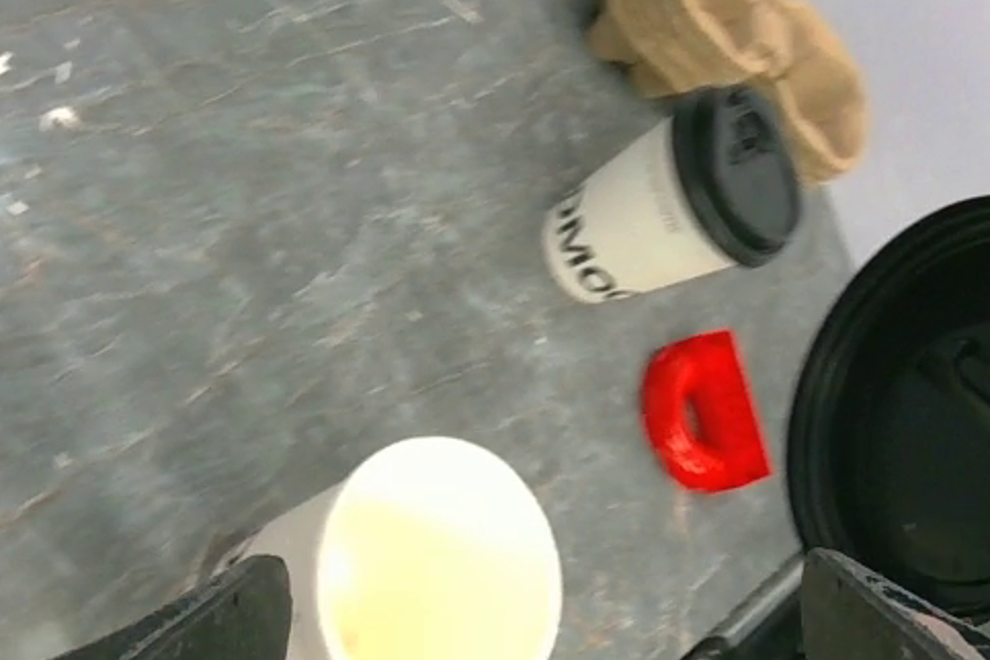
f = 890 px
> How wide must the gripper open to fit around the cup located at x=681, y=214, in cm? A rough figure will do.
7 cm.
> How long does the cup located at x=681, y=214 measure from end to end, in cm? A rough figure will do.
13 cm.
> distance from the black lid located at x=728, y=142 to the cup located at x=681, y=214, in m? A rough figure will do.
0.04 m.
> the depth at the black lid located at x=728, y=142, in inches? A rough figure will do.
16 in.
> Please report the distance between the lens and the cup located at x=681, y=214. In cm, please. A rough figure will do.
41 cm.
